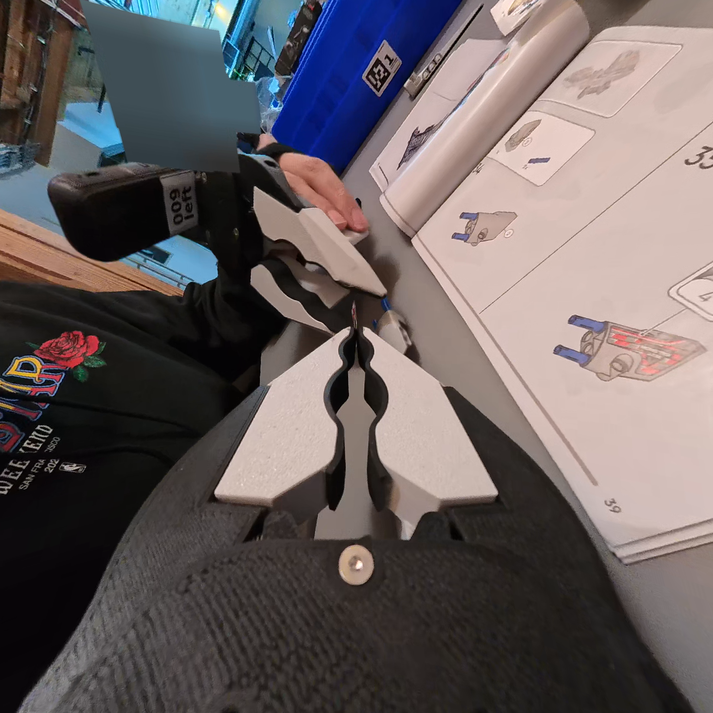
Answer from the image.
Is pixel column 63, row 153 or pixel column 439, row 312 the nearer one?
pixel column 439, row 312
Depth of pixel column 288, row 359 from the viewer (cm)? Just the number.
32.4
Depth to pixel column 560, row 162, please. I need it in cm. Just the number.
13.9
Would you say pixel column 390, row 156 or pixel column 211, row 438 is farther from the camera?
pixel column 390, row 156
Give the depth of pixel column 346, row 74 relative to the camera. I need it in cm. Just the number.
35.1
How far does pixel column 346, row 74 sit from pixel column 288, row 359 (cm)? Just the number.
34.1
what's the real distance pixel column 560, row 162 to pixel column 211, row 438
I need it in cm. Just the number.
18.4
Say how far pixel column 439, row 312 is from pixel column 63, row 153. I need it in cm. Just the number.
590.6
